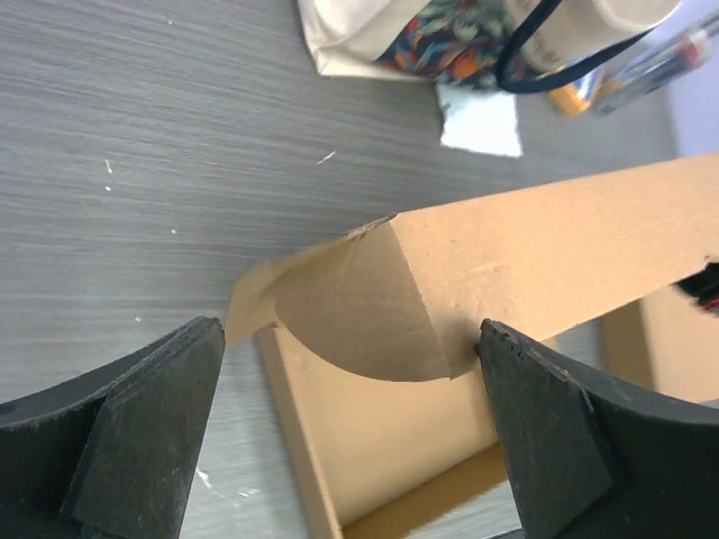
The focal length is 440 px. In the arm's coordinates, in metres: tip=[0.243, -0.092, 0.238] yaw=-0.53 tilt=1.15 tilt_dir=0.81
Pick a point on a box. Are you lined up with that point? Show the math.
Box: pixel (371, 314)
Going straight down, the gripper lands at: (312, 333)
Error right in the picture ≈ 0.012 m
Error up in the picture ≈ 0.005 m
Picture right, in the arm's axes = (cos(yaw), sin(yaw)) = (cos(-0.53), sin(-0.53)) = (0.863, -0.506)
Picture up, in the arm's axes = (-sin(yaw), cos(yaw)) = (0.506, 0.863)
Move = error right * picture right + error up * picture up = 0.012 * (0.863, -0.506) + 0.005 * (0.506, 0.863) = (0.013, -0.002) m
Target = tip + move = (0.243, -0.092) + (0.013, -0.002) = (0.256, -0.094) m
Length of the move = sqrt(0.013^2 + (-0.002)^2) = 0.013 m
Lined up (within 0.02 m)? 0.013 < 0.02, so yes
